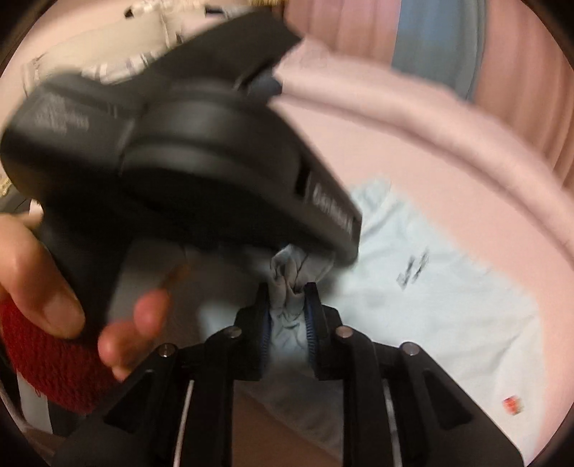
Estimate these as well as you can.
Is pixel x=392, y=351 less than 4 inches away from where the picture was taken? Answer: yep
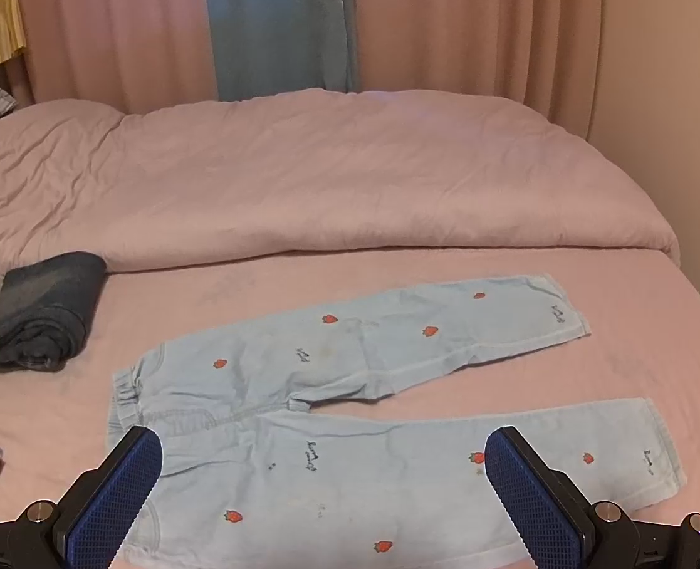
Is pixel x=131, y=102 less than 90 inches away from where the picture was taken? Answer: yep
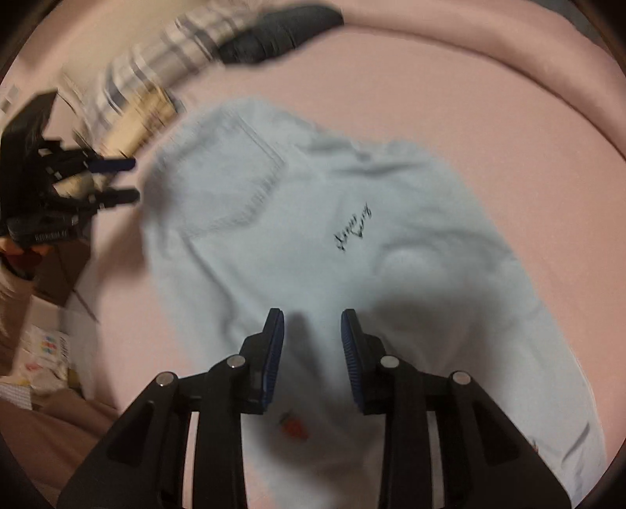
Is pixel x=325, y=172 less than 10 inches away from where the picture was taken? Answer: yep
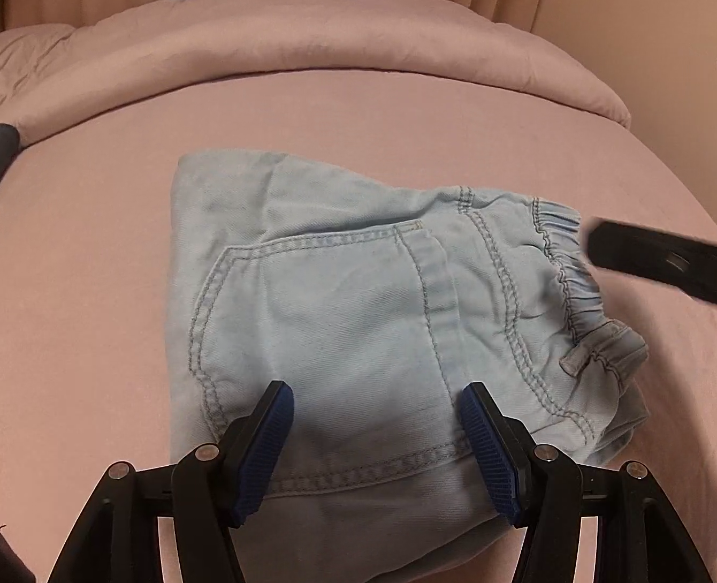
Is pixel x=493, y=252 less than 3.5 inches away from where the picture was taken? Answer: nope
